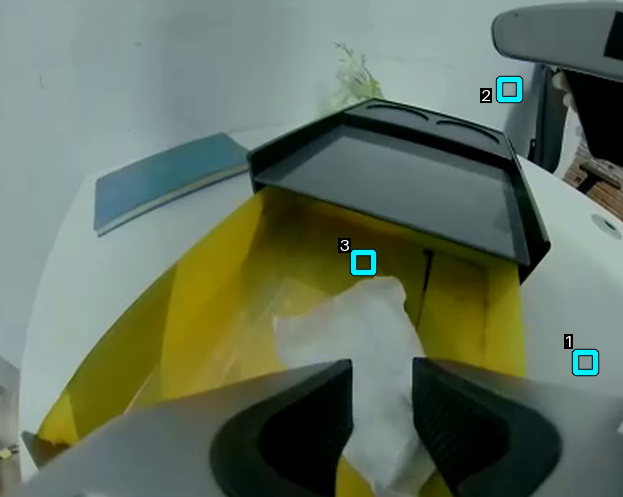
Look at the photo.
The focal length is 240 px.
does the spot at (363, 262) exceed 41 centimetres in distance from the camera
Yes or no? no
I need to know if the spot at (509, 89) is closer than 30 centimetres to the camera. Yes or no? no
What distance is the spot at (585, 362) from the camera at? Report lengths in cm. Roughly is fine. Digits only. 10
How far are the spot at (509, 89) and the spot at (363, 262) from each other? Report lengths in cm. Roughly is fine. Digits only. 95
